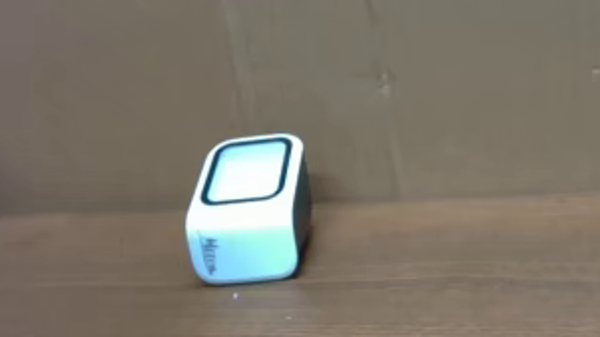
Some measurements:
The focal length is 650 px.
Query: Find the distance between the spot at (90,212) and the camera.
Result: Depth: 31.2 in.
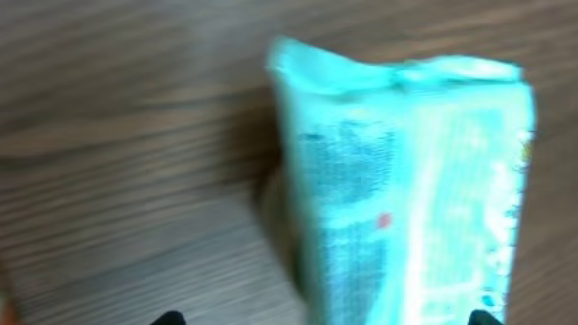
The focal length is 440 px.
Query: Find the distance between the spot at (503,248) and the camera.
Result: Depth: 5.3 in.
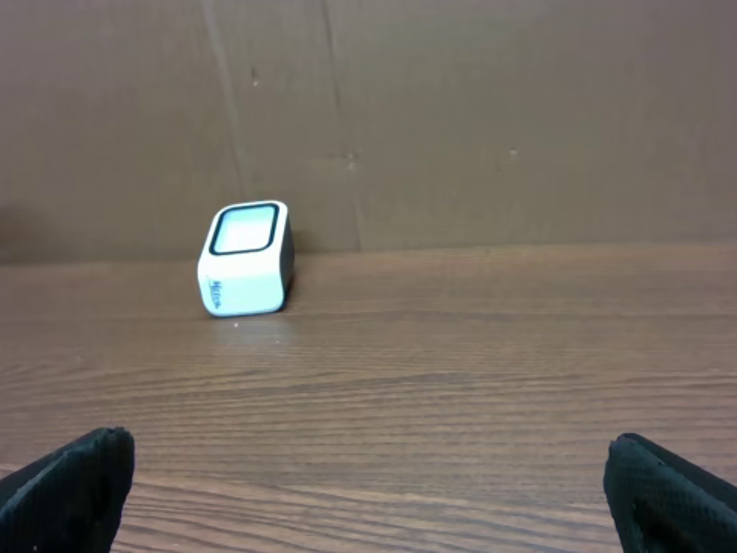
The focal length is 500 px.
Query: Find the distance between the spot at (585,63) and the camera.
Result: Depth: 20.0 in.
